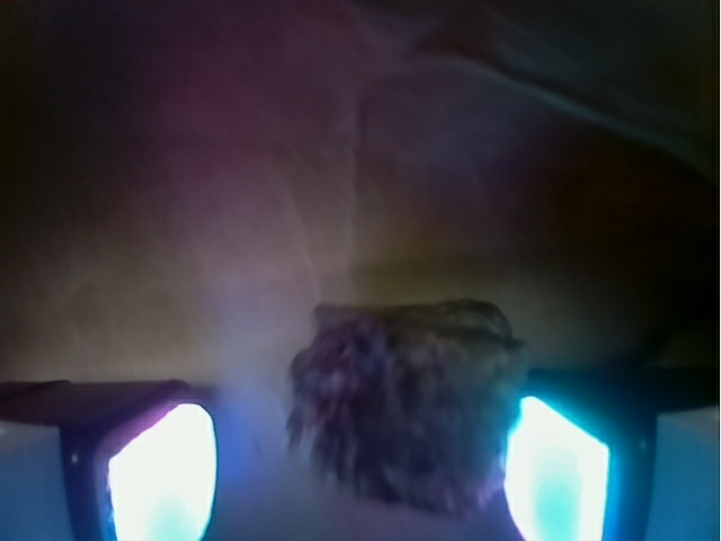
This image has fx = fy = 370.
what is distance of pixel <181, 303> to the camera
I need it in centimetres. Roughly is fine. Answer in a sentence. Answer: From where the picture was taken, pixel <181, 303> is about 11 cm away.
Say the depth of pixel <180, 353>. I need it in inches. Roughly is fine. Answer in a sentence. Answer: The distance between the lens and pixel <180, 353> is 4 in.
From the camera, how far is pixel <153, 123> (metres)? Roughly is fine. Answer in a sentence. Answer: From where the picture was taken, pixel <153, 123> is about 0.11 m away.
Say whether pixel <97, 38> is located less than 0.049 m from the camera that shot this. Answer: no
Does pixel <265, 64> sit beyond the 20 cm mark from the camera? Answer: no
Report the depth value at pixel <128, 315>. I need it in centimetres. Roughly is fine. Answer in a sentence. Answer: From where the picture was taken, pixel <128, 315> is about 11 cm away.
